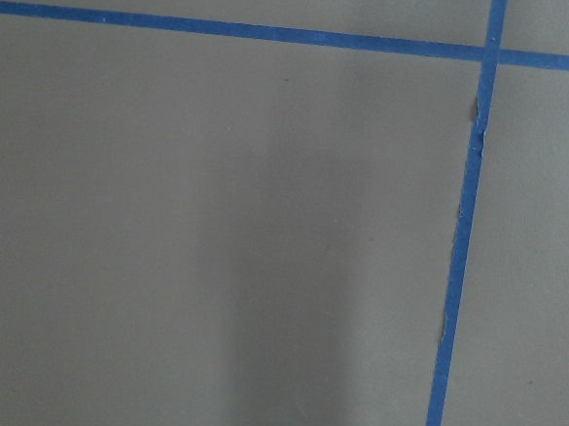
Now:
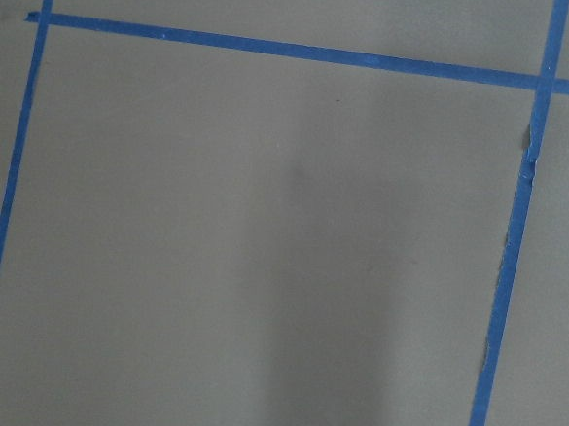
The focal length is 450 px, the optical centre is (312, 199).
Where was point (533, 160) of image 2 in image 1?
[482, 132]
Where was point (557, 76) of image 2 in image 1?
[502, 46]
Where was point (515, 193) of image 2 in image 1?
[466, 164]
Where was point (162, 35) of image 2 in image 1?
[102, 19]
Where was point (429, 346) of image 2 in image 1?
[389, 321]
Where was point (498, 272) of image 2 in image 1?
[452, 244]
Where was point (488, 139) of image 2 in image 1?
[437, 112]
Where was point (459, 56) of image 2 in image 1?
[405, 30]
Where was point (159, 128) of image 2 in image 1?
[104, 116]
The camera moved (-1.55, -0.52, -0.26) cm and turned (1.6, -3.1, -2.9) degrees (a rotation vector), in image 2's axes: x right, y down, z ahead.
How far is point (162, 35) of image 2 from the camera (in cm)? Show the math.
Same point in image 1: (102, 19)
Lens distortion: small
Corrected for the turn = (102, 19) rotated by (-1.6, 3.1, 2.9) degrees = (142, 28)
Shift in x = 142 - 162 = -20 px
Pixels from centre = 142 - 312 = -170 px
Depth = (focal length * move right - pixels from centre * move ahead) / shift = (450 * (-1.55) - (-170) * (-0.26)) / (-20) = (-697.5 - 44.2) / (-20) = -741.7 / (-20) = 37.1 cm
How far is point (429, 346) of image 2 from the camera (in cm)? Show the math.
Same point in image 1: (389, 321)
Lens distortion: small
Corrected for the turn = (389, 321) rotated by (-1.6, 3.1, 2.9) degrees = (408, 340)
Shift in x = 408 - 429 = -21 px
Pixels from centre = 408 - 312 = 96 px
Depth = (focal length * move right - pixels from centre * move ahead) / shift = (450 * (-1.55) - 96 * (-0.26)) / (-21) = (-697.5 - (-24.96)) / (-21) = -672.54 / (-21) = 32.0 cm
